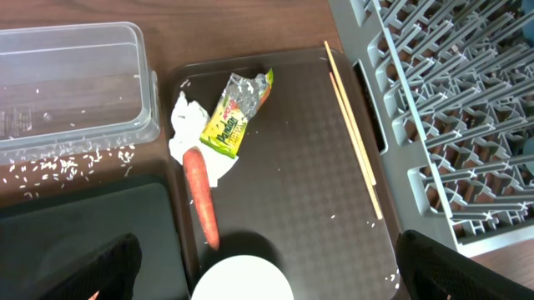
- Determine how far the end effector tips are from the black tray at pixel (297, 220). Report lengths in centimetres. Format: JSON
- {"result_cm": 29.8}
- please estimate depth for the carrot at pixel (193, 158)
Report lengths in centimetres. Format: JSON
- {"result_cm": 35.7}
- how much to nudge the hand left or right for the carrot
Report lengths in centimetres. Format: JSON Positive means right.
- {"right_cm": -9.8}
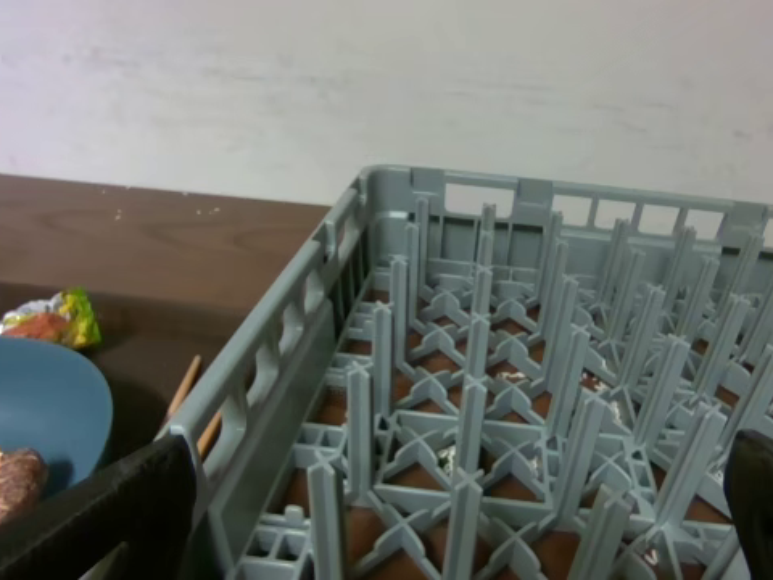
- Determine how far the end effector tips are from the blue plate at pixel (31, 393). Report lengths in centimetres. Format: JSON
- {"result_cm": 30.7}
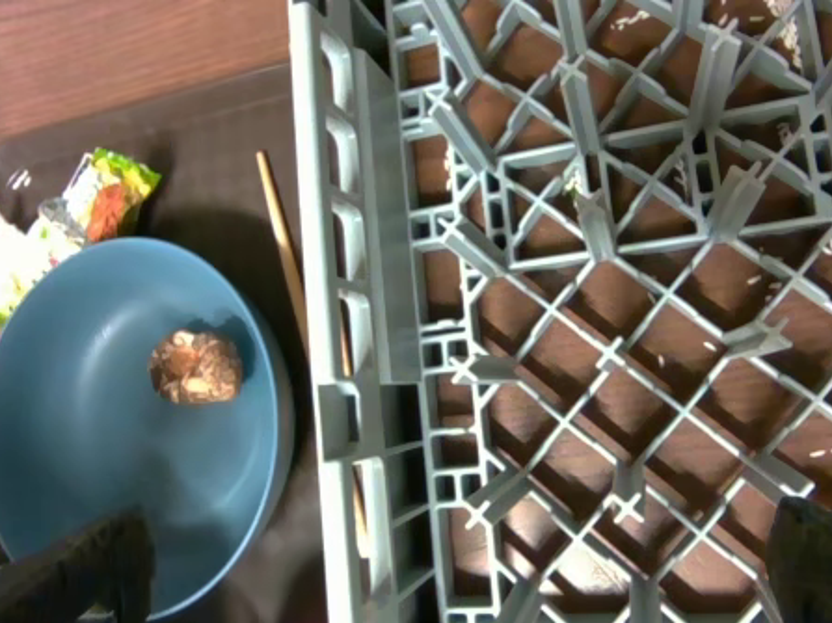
- Determine how far the end effector tips are from the blue plate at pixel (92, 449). Report lengths in centimetres. Format: JSON
- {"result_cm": 36.4}
